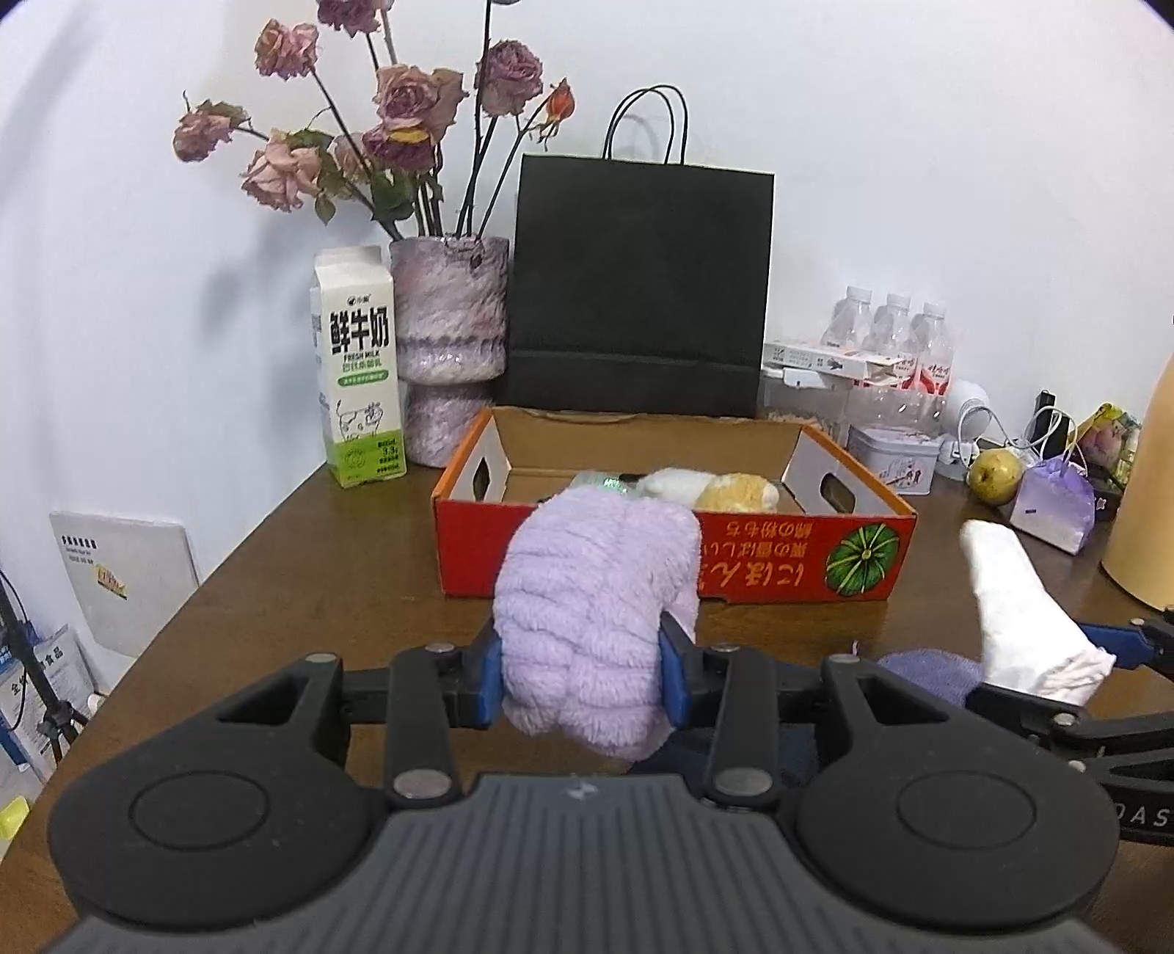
Is the lilac fluffy towel roll located at (x=593, y=568) more than 2 cm wide, edge to edge? True or false?
Answer: true
Do you think the lilac fluffy towel roll located at (x=593, y=568) or the red cardboard box located at (x=837, y=534) is closer to the camera?
Answer: the lilac fluffy towel roll
Distance of the black paper bag located at (x=637, y=289) from the lens?
Answer: 50.6 cm
